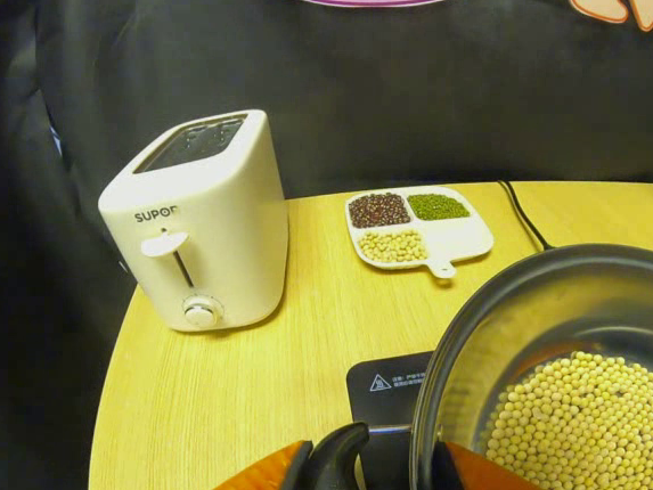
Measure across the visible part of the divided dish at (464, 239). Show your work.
Physical size ~ 15.7 cm
Edges: (350, 233), (490, 233)
Size in pixels = 490 - 350 = 140 px
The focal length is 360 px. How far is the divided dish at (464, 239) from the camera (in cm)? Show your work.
Distance = focal length * physical size / size in pixels = 360 * 15.7 / 140 = 40.4 cm
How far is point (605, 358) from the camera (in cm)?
20.7
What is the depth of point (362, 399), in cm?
21.5
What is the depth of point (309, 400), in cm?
25.7
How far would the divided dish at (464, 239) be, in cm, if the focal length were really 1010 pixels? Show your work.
Distance = focal length * physical size / size in pixels = 1010 * 15.7 / 140 = 113.3 cm
